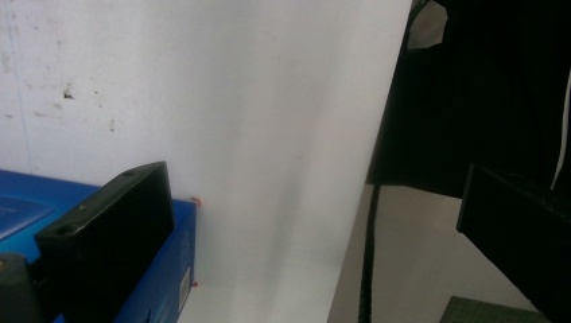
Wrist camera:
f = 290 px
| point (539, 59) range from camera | 30 cm |
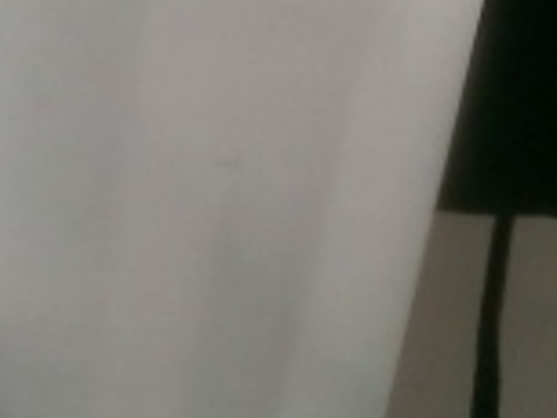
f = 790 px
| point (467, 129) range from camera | 35 cm |
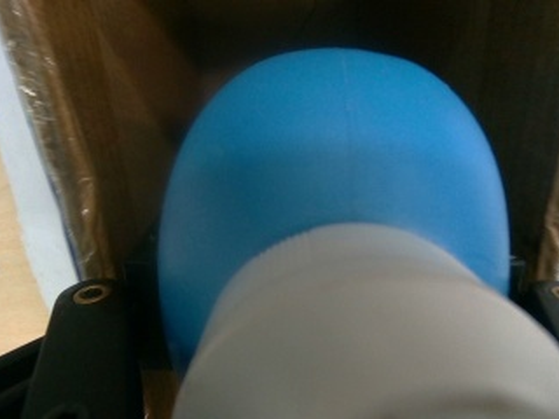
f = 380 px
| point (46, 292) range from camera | 27 cm |
